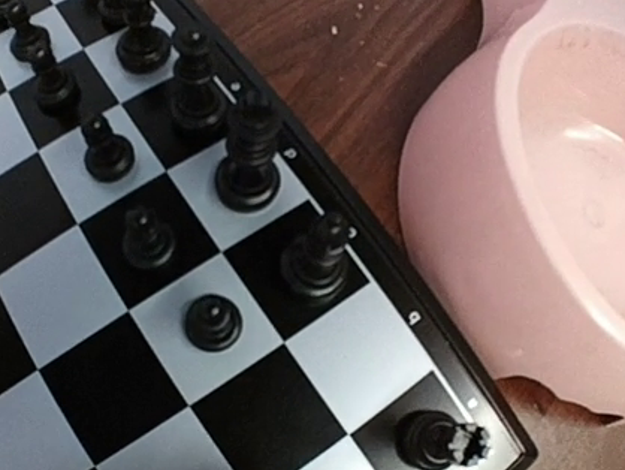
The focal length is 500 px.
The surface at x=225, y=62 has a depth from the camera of 16.9 cm.
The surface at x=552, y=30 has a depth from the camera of 15.7 cm.
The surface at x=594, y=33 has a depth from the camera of 16.4 cm.
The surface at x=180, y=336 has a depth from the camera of 13.2 cm.
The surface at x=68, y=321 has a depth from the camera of 12.8 cm.
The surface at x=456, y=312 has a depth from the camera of 15.4 cm.
